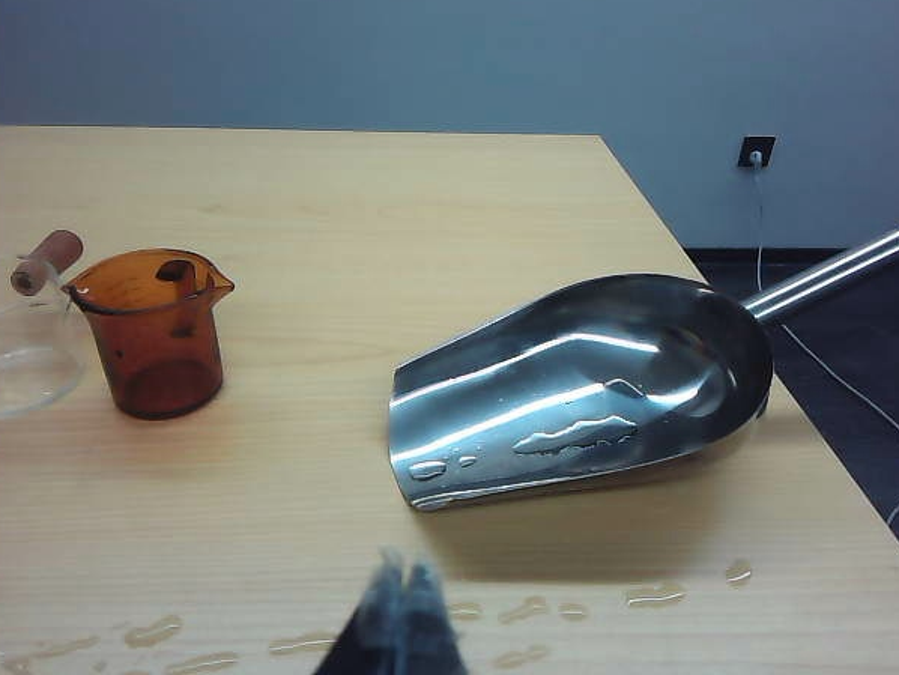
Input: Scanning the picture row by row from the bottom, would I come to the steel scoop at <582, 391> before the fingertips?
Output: No.
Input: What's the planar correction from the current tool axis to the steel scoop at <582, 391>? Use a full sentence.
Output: The gripper should go 5.4 cm to the right and 10.3 cm down.
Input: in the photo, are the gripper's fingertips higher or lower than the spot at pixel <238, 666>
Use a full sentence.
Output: The gripper's fingertips are higher in the photo.
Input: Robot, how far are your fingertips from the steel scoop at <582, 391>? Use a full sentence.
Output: The steel scoop at <582, 391> lies roughly 20.9 cm from the fingertips.
